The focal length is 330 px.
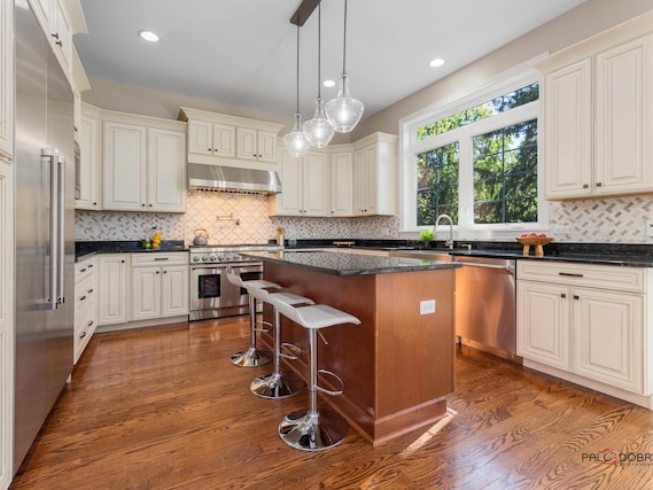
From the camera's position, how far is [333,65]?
3.85 metres

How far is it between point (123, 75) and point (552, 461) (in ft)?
17.5

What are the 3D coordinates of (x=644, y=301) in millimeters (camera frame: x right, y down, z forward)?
(1952, 345, 2048)

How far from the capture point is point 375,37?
3.29 m

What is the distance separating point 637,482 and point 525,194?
2586 mm

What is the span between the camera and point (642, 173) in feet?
7.41

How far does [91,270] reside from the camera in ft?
10.7

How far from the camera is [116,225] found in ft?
13.8

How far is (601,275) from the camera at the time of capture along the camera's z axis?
2.22m

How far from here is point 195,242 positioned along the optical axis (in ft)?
14.8

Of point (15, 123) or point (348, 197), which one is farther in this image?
point (348, 197)

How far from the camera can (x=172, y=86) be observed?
4333mm

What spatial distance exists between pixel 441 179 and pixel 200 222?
11.1ft

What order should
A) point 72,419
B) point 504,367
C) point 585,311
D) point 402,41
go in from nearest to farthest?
point 72,419 < point 585,311 < point 504,367 < point 402,41

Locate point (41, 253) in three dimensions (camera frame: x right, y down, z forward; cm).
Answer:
(-137, 4, 159)

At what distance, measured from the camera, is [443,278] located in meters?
1.98

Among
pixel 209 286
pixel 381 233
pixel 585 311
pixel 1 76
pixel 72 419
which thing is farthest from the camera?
pixel 381 233

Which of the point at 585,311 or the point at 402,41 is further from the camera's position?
the point at 402,41

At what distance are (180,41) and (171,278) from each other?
259 centimetres

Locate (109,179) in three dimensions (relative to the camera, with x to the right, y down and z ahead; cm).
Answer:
(-257, -78, 391)

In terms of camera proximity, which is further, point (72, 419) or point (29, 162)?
point (72, 419)

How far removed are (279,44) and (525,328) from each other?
352 centimetres

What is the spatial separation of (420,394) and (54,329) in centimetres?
210
